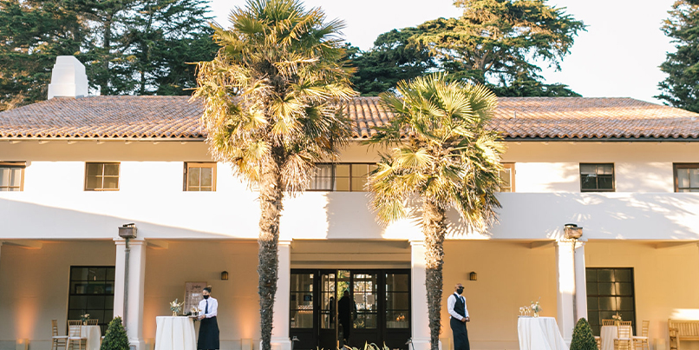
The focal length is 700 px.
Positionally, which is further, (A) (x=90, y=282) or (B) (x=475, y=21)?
(B) (x=475, y=21)

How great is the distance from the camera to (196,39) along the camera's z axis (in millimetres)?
32502

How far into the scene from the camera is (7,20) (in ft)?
103

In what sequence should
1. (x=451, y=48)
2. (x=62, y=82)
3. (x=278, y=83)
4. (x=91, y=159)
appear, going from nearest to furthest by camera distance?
(x=278, y=83)
(x=91, y=159)
(x=62, y=82)
(x=451, y=48)

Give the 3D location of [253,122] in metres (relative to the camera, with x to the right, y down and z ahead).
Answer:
(-1.95, -1.07, 14.24)

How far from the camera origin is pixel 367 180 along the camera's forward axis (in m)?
17.0

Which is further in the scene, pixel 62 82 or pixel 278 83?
pixel 62 82

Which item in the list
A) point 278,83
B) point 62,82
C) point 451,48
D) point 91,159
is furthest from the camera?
point 451,48

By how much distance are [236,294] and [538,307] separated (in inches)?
335

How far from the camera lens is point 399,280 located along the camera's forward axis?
1884 cm

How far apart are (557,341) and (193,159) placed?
9490mm

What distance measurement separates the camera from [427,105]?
48.1 feet

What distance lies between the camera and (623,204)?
643 inches

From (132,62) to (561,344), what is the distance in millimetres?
23469

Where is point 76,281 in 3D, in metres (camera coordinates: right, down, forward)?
(-7.44, 2.91, 19.01)

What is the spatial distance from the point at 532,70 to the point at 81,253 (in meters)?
20.9

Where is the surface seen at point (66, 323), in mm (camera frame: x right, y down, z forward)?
(-7634, 3999, 18772)

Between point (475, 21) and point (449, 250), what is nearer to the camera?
point (449, 250)

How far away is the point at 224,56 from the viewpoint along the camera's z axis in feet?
48.3

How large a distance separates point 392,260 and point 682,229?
281 inches

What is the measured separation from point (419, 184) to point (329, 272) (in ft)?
17.4

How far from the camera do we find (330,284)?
18.8m

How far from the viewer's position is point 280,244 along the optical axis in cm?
1602
